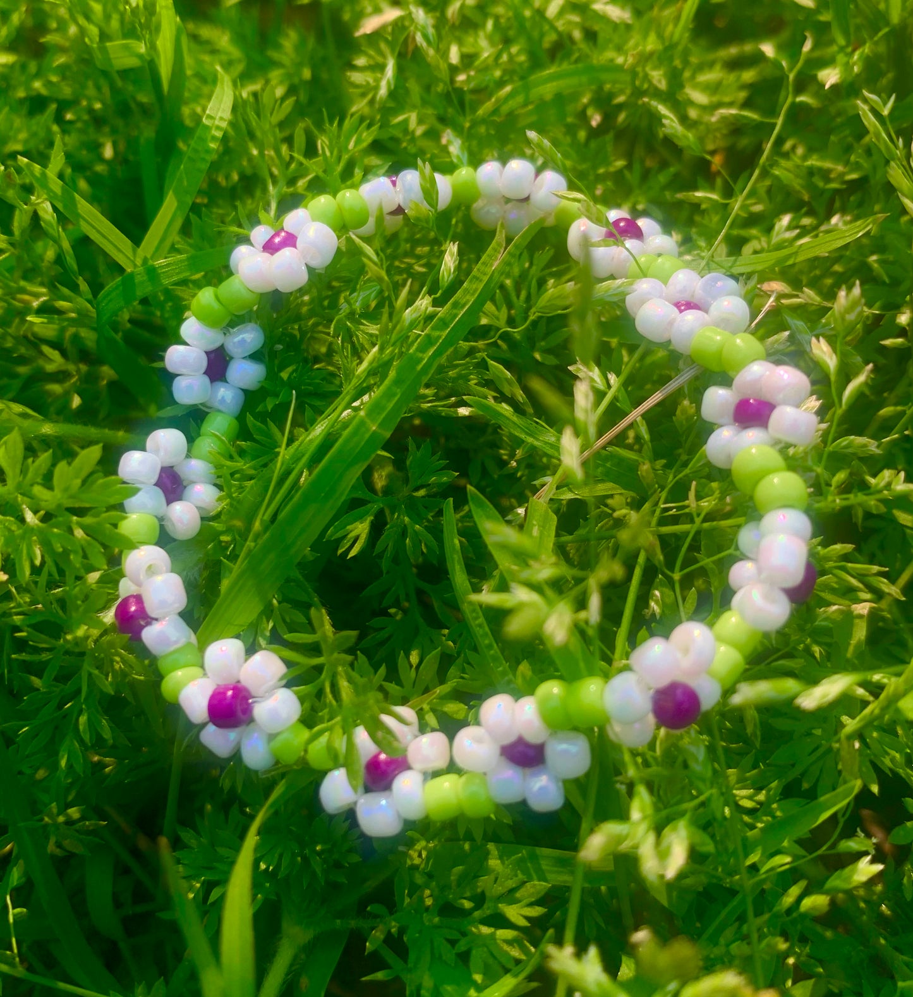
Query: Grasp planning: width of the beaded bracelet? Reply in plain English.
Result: A grasp on the beaded bracelet requires a jaw opening of about 0.057 meters.
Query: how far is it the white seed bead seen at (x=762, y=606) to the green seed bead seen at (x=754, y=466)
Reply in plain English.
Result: In the real scene, the white seed bead seen at (x=762, y=606) and the green seed bead seen at (x=754, y=466) are separated by 0.011 meters, point to point.
